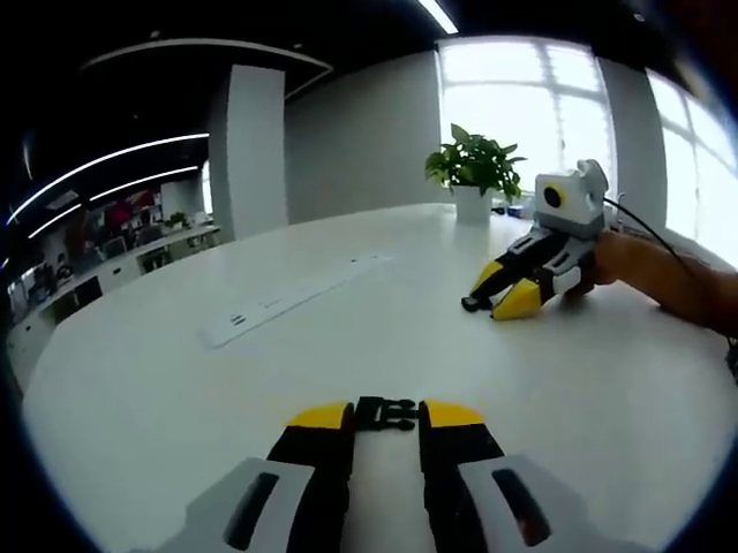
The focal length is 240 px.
more distant: pixel (310,92) or pixel (330,409) ... pixel (310,92)
camera range to the power strip at (288,302) ... 26.1 centimeters
distance from camera to the potted plant at (473,173) ... 67.0 centimeters
pixel (371,273) distance from lens ... 33.5 centimeters
pixel (424,422) or pixel (533,395) in front ... pixel (424,422)
pixel (210,161) distance from lens ... 189.3 centimeters
